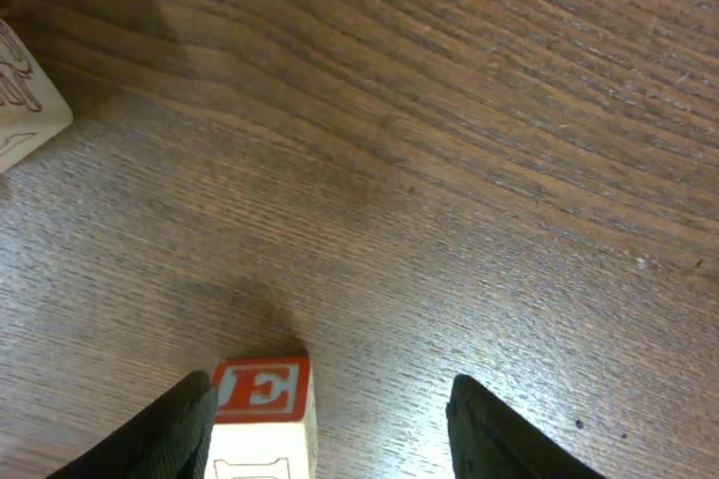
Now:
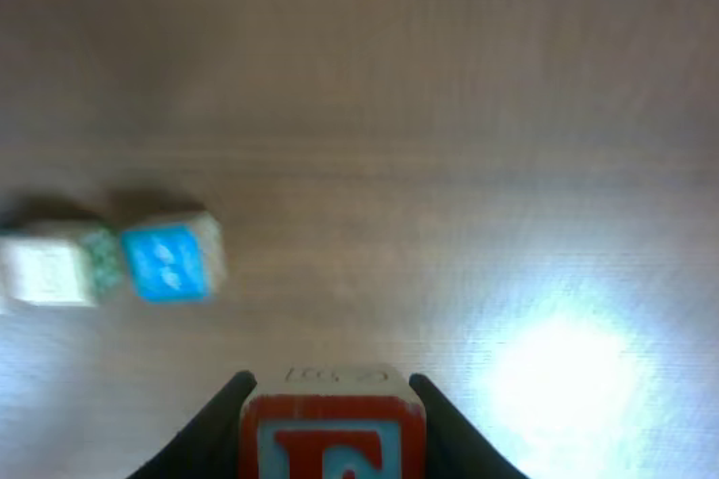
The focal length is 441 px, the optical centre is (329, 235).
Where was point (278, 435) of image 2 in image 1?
moved
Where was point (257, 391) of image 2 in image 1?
on the gripper
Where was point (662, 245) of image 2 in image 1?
out of view
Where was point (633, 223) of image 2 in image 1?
out of view
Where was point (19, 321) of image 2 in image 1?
out of view
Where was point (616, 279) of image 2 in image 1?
out of view
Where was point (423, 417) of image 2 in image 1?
on the gripper
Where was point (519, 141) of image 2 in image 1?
out of view
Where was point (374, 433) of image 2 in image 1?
moved
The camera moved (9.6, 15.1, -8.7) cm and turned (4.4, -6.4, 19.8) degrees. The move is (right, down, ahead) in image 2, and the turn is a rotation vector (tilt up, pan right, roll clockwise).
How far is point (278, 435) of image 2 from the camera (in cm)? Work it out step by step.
In image 1: it moved, so can't triangulate
Depth by eye ≈ 6.8 cm
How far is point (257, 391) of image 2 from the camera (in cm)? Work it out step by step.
In image 1: it moves with the camera, so can't triangulate
Depth by eye ≈ 7.4 cm
